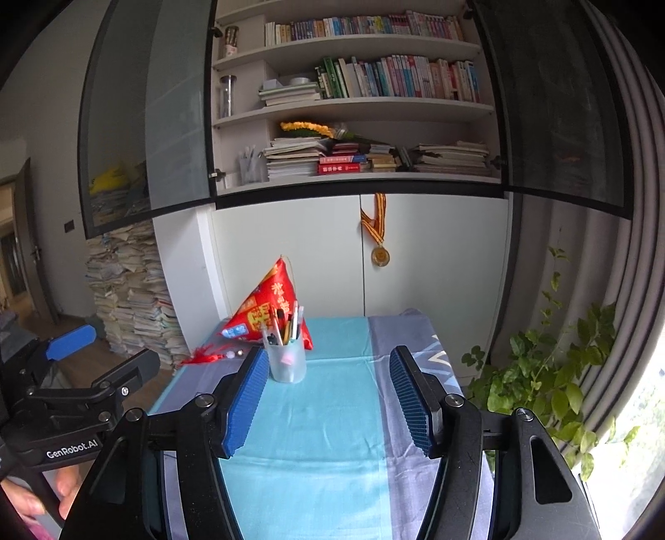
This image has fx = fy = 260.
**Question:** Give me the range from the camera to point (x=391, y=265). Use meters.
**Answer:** 0.826 meters.

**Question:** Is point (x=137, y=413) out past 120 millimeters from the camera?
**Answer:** No.

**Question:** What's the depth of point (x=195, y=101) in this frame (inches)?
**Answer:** 25.7 inches.

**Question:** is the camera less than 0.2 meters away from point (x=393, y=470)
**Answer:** No.

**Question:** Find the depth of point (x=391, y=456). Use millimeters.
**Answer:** 296 millimeters.

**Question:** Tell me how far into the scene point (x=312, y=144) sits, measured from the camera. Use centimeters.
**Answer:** 76.1 centimeters.

